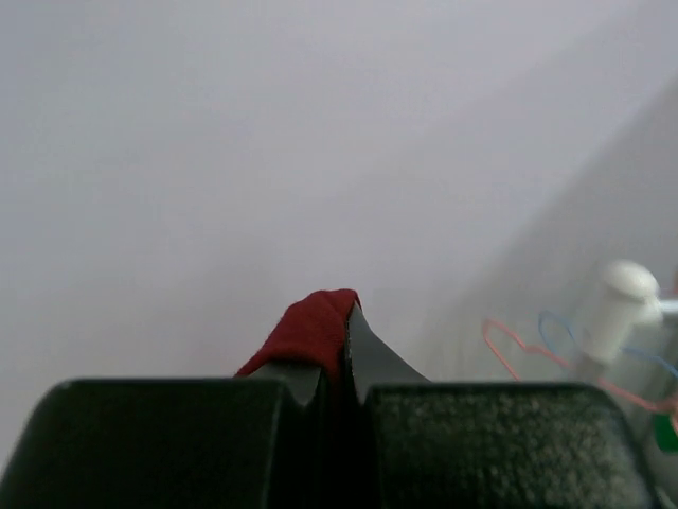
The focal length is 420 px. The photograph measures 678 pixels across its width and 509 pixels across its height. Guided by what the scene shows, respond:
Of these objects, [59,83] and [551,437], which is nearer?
[551,437]

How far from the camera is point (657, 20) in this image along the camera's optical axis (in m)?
0.471

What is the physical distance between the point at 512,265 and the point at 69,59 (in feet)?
1.792

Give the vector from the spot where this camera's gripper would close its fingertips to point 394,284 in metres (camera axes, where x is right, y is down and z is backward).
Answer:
(0.068, 0.017, -0.382)

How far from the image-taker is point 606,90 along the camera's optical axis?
49.2 centimetres

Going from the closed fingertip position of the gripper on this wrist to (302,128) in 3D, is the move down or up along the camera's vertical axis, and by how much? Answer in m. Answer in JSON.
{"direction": "up", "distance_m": 0.149}

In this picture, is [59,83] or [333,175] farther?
[333,175]

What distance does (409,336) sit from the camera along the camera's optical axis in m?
0.577

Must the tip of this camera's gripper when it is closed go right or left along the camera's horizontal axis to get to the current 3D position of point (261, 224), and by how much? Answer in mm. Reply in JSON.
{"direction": "left", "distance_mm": 87}

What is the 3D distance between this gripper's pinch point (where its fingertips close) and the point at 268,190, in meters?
0.313

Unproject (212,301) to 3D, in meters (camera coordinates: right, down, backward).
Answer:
(-0.150, 0.051, -0.477)

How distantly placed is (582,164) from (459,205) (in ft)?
0.573

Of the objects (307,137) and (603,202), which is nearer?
(307,137)

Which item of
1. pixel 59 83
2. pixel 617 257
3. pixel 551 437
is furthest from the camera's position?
pixel 617 257

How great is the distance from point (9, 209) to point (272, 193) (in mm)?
246

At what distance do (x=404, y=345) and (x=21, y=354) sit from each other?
1.502 ft

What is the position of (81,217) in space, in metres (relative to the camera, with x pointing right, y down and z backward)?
(-0.257, -0.039, -0.402)

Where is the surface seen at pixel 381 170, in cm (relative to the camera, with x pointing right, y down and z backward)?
(4.4, -9.8, -46.3)

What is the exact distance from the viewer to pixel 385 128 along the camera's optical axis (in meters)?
0.445

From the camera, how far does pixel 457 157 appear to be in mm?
479

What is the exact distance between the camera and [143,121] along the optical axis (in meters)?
0.383

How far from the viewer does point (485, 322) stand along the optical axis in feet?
1.979

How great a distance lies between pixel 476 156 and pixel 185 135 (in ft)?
1.051

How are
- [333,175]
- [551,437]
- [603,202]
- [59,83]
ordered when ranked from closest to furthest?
[551,437] < [59,83] < [333,175] < [603,202]

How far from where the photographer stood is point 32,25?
0.337 m

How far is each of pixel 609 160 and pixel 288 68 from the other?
0.426 meters

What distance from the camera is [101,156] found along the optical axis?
1.264 ft
